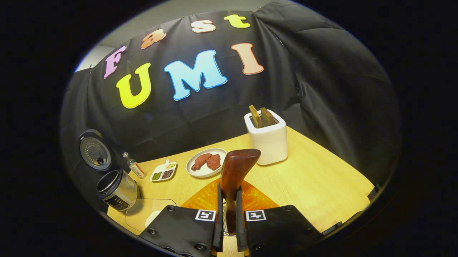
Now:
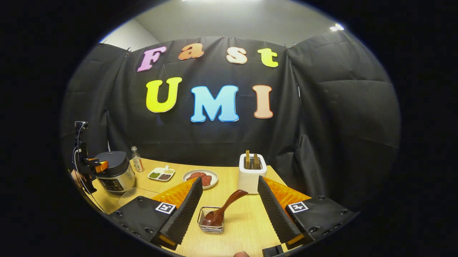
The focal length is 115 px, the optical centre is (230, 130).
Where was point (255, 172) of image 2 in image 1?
[271, 129]
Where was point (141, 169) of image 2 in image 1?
[143, 174]
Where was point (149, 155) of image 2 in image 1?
[145, 156]
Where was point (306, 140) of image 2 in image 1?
[309, 88]
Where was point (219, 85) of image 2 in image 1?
[193, 55]
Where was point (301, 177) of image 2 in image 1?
[319, 129]
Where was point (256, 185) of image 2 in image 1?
[277, 147]
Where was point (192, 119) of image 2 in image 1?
[175, 97]
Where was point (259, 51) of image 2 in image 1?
[225, 18]
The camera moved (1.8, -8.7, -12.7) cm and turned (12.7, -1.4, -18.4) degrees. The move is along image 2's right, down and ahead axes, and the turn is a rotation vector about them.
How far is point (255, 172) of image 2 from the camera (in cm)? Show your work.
In image 1: (271, 129)
Lens distortion: too large to triangulate
Depth ≈ 42.1 cm
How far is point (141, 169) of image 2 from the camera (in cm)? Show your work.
In image 1: (143, 174)
Lens distortion: too large to triangulate
Depth ≈ 56.0 cm
